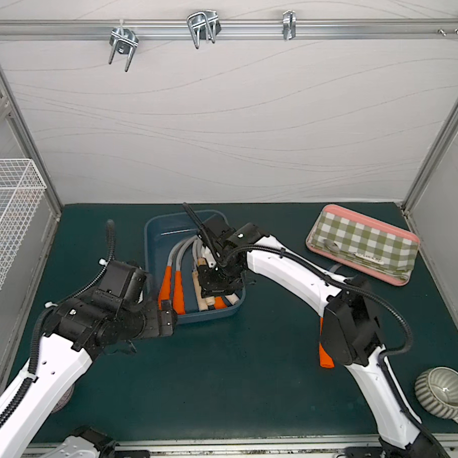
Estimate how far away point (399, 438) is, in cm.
64.3
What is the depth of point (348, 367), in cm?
59.6
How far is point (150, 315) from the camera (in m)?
0.675
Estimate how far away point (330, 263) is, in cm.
109.9
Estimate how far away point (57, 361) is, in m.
0.465
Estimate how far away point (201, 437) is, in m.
0.812
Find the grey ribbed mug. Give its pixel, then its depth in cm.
(445, 391), 84.9 cm
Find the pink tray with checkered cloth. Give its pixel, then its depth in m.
(365, 243), 1.135 m
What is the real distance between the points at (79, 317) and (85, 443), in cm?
29.2
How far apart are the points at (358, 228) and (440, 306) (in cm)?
31.0
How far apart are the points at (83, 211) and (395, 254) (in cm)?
98.8
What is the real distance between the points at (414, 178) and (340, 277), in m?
0.774
